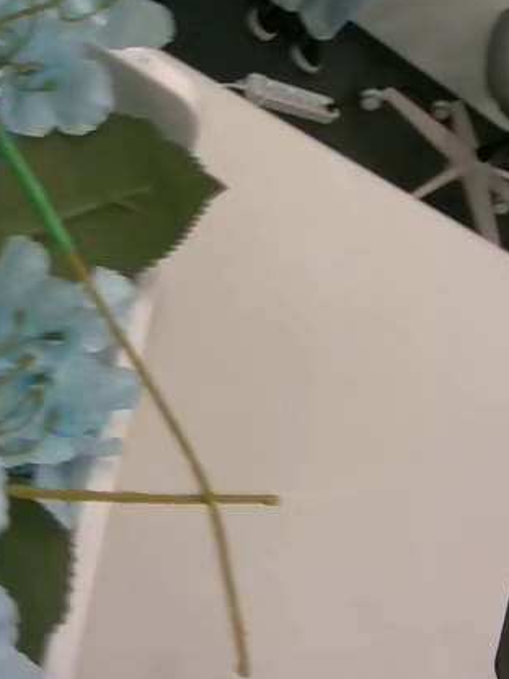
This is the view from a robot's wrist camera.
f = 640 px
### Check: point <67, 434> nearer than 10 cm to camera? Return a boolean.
false

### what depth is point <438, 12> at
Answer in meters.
Approximately 2.06 m.

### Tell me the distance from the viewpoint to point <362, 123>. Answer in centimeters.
Close to 197 cm.

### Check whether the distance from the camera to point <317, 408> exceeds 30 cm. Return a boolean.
true

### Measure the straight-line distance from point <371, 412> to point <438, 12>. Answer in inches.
About 80 in apart.

